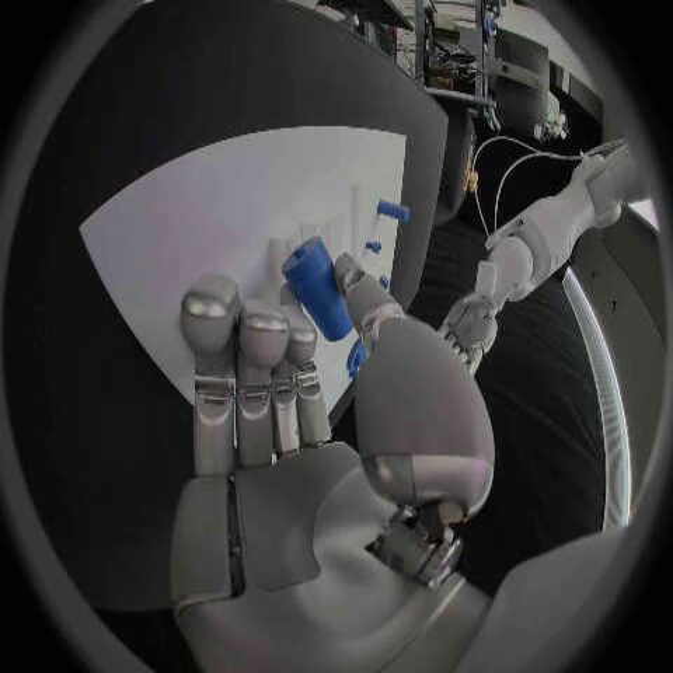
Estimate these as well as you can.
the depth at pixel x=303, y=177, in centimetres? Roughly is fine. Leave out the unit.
13
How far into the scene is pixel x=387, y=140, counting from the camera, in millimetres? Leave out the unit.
191
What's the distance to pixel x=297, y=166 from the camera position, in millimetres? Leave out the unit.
123
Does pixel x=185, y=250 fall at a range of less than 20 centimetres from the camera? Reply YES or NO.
YES
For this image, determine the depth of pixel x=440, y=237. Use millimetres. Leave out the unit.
1795
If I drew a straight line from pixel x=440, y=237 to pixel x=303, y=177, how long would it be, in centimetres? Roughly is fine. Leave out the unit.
223
